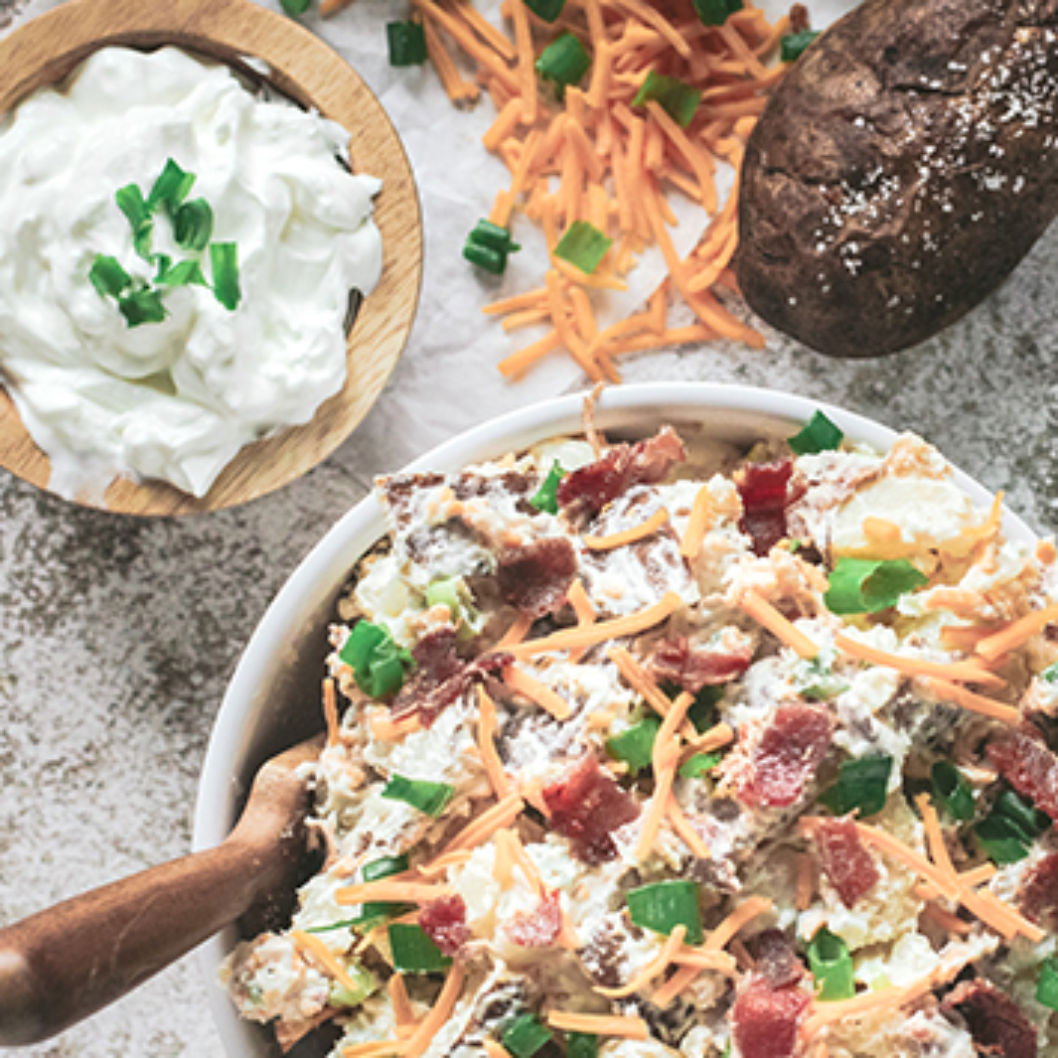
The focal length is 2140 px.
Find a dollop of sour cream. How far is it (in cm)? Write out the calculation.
Pixel: (201, 341)
Edges: (129, 472), (189, 55)
Size in the image = sqrt((189 - 129)^2 + (472 - 55)^2) = 421 px
True size: about 8.9 cm
Distance = focal length * true size / size in the image = 2140 * 8.9 / 421 = 45.2 cm
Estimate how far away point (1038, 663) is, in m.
0.396
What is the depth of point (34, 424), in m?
0.452
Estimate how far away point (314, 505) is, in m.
0.491
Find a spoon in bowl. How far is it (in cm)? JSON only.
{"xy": [135, 919], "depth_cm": 37.4}
